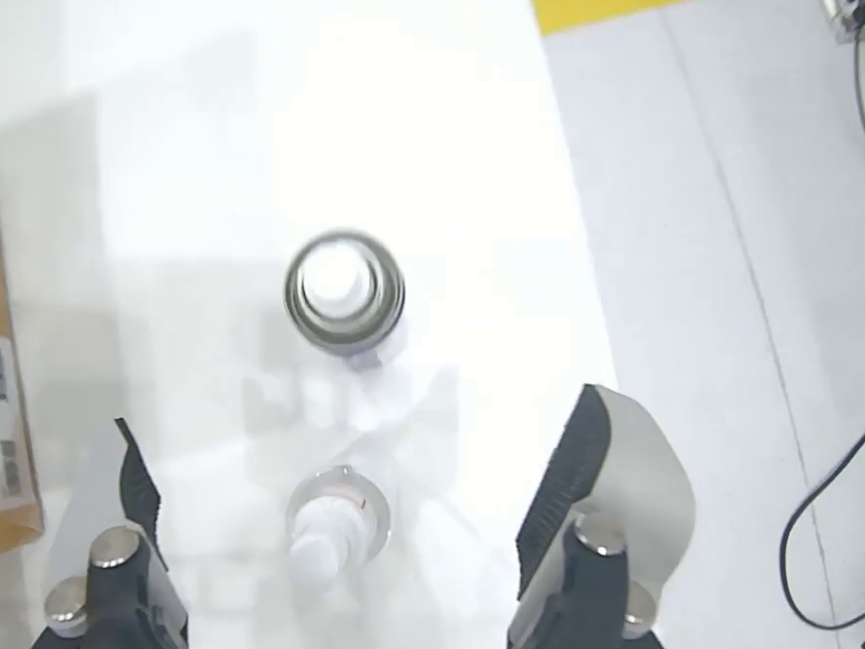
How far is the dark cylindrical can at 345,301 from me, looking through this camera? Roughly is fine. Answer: 16 cm
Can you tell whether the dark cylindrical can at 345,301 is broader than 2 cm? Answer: yep
